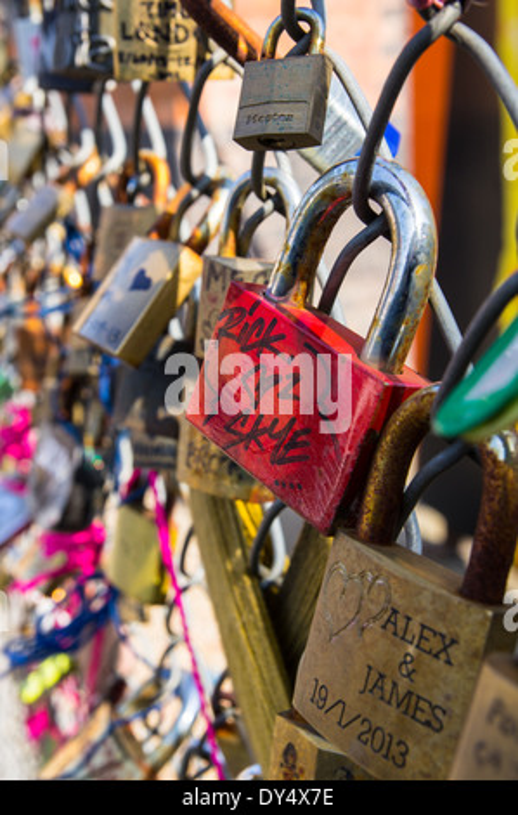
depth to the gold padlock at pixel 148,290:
34 cm
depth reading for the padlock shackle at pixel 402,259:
24 cm
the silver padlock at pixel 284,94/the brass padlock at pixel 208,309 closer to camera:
the silver padlock
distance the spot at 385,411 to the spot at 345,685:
5 cm
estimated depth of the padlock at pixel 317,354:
24 cm
